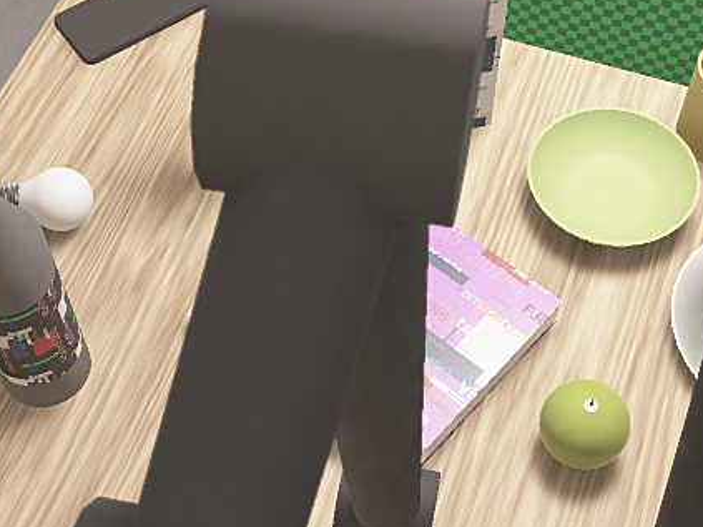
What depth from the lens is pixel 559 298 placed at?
1107 mm

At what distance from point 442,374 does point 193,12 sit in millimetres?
487

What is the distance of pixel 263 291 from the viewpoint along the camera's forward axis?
0.313 metres

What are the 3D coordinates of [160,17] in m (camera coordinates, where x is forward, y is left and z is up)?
(1.277, 0.192, 0.247)

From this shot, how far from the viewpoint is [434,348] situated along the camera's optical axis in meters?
1.047

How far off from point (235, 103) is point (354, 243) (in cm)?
4.5

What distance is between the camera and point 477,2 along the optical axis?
0.307m

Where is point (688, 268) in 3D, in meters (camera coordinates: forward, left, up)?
(1.096, -0.291, -0.004)

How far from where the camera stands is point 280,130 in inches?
11.91

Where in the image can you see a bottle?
[7, 281]

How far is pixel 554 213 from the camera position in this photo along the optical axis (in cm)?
113.5

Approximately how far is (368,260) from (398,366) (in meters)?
0.174

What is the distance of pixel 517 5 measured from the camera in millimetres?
1685

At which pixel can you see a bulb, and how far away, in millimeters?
[52,198], 1105 millimeters

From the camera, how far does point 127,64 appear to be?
1256 millimetres
